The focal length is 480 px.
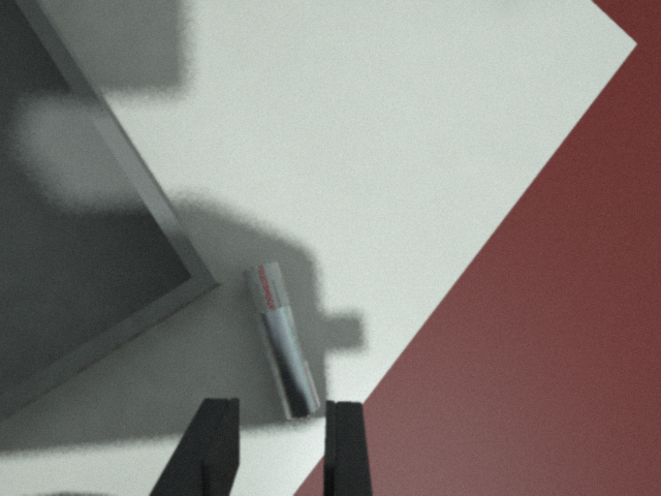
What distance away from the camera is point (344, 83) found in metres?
0.155

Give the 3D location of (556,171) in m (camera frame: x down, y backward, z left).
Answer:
(-0.026, -0.165, -0.077)

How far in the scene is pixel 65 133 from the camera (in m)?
0.138

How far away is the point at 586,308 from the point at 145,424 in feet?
0.473

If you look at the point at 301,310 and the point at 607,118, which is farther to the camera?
the point at 607,118

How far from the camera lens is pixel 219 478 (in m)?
0.104

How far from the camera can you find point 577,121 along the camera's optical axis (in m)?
0.168

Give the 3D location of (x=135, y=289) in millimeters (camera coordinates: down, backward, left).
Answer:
(12, -137, 55)

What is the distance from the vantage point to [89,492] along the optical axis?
5.26 inches

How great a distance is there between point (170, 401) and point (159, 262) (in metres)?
0.040

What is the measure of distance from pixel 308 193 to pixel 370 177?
0.068 ft

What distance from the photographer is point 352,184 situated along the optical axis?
0.502 feet

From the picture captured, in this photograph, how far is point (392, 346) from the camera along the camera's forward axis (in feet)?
0.494

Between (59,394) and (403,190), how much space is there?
0.117 meters

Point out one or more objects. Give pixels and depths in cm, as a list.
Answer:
- battery [281,340]: 13.5 cm

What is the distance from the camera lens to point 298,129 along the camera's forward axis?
152mm

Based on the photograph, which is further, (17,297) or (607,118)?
(607,118)
